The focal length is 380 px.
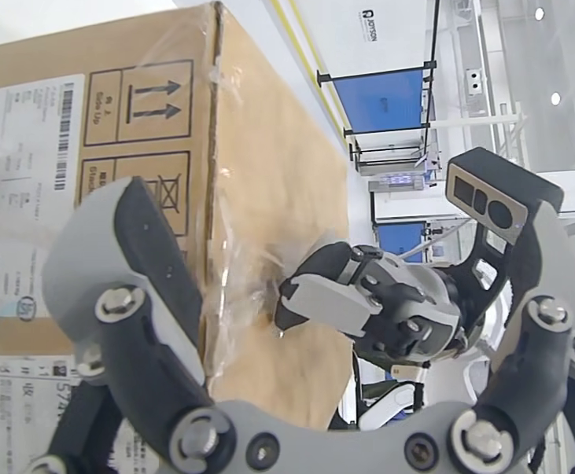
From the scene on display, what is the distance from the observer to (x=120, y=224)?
9.1 cm

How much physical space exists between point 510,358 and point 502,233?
0.530 ft

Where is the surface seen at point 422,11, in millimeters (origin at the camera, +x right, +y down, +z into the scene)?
(975, -1653, 2464)

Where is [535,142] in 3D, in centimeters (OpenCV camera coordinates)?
(476.0, -177.9, 649.4)

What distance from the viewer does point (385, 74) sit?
10.816ft

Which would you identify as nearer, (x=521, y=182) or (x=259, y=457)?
(x=259, y=457)

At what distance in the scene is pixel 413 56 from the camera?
299.7cm

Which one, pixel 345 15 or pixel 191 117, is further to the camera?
pixel 345 15

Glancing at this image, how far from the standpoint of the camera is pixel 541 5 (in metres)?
6.326

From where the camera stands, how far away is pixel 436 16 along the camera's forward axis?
8.147ft

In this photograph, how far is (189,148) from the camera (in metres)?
0.152

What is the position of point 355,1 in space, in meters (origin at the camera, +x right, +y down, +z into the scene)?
(0.464, -1.678, 2.455)

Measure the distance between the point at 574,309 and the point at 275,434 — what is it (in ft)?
0.215

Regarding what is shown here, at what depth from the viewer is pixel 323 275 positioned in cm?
21.3

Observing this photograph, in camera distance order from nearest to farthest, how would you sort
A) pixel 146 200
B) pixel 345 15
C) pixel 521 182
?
pixel 146 200 < pixel 521 182 < pixel 345 15

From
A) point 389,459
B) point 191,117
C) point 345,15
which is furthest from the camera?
point 345,15

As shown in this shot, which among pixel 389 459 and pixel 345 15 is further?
pixel 345 15

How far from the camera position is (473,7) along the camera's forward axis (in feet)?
19.970

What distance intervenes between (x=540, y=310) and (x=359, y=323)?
0.140 metres

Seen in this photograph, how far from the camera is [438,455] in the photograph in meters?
0.062

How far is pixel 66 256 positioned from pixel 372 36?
3.234 metres

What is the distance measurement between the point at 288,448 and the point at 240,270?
11.9 centimetres

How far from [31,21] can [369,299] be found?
0.281 metres
